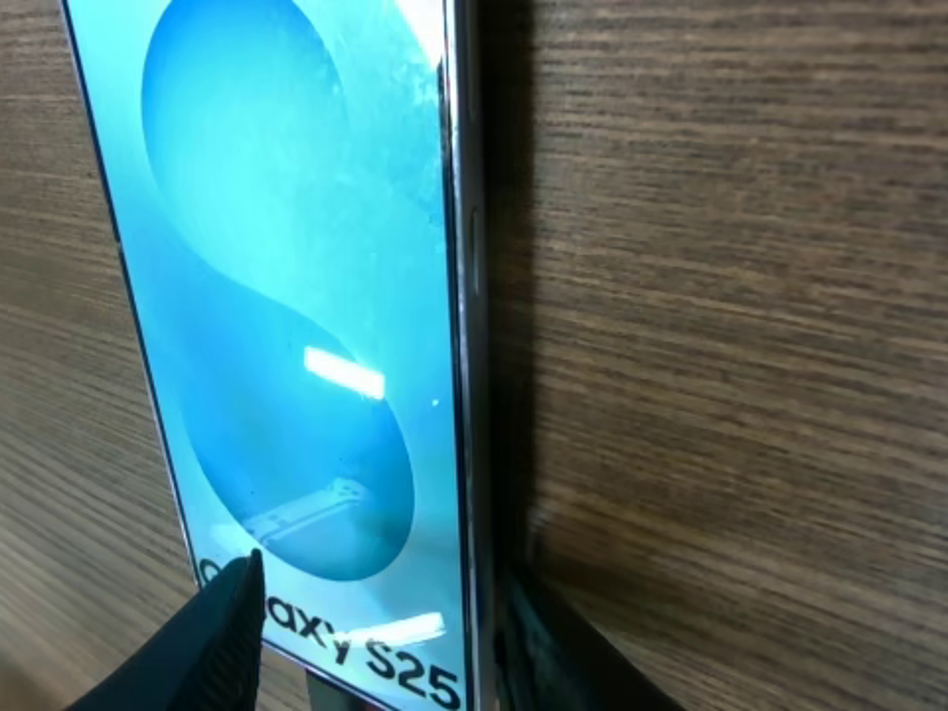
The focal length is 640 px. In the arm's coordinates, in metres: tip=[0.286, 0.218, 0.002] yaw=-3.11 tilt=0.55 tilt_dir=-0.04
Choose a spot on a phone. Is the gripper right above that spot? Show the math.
Phone: pixel (283, 117)
Going straight down, the gripper lands at: (403, 561)
Gap right in the image: about -0.019 m
Gap up in the image: about 0.065 m
Image right, in the arm's axes = (cos(yaw), sin(yaw)) = (cos(-3.11), sin(-3.11)) = (-1.000, -0.032)
Image up, in the arm's axes = (-sin(yaw), cos(yaw)) = (0.032, -1.000)
Move = gap right * image right + gap up * image up = -0.019 * (-1.000, -0.032) + 0.065 * (0.032, -1.000) = (0.021, -0.064) m
Target = tip + move = (0.286, 0.218) + (0.021, -0.064) = (0.307, 0.154) m
Length of the move = sqrt(0.021^2 + (-0.064)^2) = 0.067 m
Lined up (within 0.02 m)? 0.067 >= 0.02, so no
